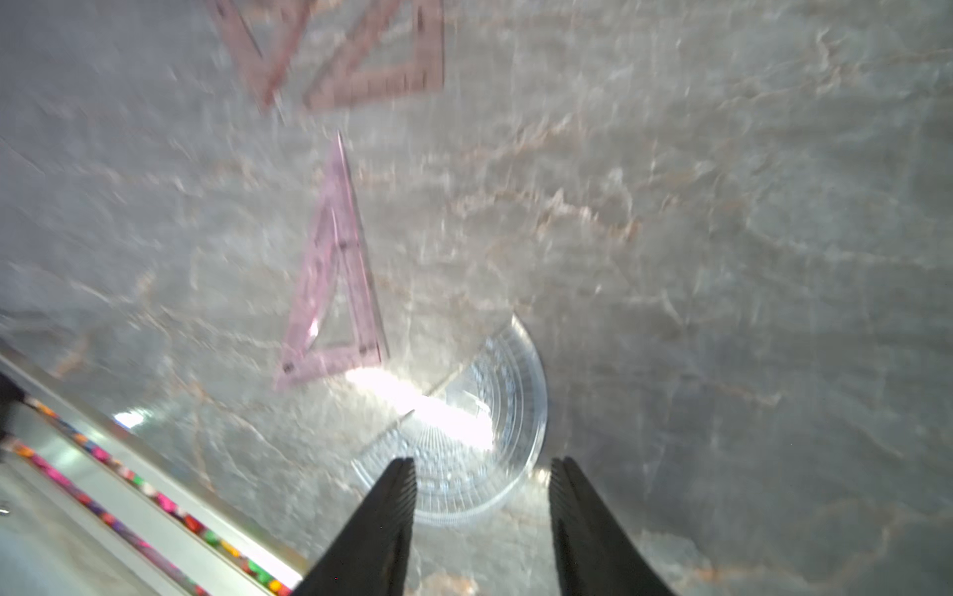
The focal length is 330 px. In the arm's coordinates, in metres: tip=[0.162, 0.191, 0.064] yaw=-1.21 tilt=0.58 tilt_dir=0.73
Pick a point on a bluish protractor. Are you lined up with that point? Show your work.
Bluish protractor: pixel (514, 392)
Spot straight below the gripper: (507, 424)
Error right in the image ≈ 0.003 m
Error up in the image ≈ 0.013 m
Image right, in the arm's axes = (cos(yaw), sin(yaw)) = (cos(-1.21), sin(-1.21)) = (0.353, -0.936)
Image up, in the arm's axes = (-sin(yaw), cos(yaw)) = (0.936, 0.353)
Move = error right * image right + error up * image up = 0.003 * (0.353, -0.936) + 0.013 * (0.936, 0.353) = (0.013, 0.002) m
Goal = tip + move = (0.162, 0.191) + (0.013, 0.002) = (0.175, 0.193) m
Distance to move = sqrt(0.013^2 + 0.002^2) = 0.013 m
Lined up (within 0.02 m)? 0.013 < 0.02, so yes
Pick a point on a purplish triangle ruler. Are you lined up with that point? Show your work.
Purplish triangle ruler: pixel (340, 360)
Spot straight below the gripper: (507, 424)
Error right in the image ≈ -0.083 m
Error up in the image ≈ 0.023 m
Image right, in the arm's axes = (cos(yaw), sin(yaw)) = (cos(-1.21), sin(-1.21)) = (0.353, -0.936)
Image up, in the arm's axes = (-sin(yaw), cos(yaw)) = (0.936, 0.353)
Move = error right * image right + error up * image up = -0.083 * (0.353, -0.936) + 0.023 * (0.936, 0.353) = (-0.008, 0.086) m
Goal = tip + move = (0.162, 0.191) + (-0.008, 0.086) = (0.154, 0.277) m
Distance to move = sqrt((-0.008)^2 + 0.086^2) = 0.086 m
Lined up (within 0.02 m)? 0.086 >= 0.02, so no
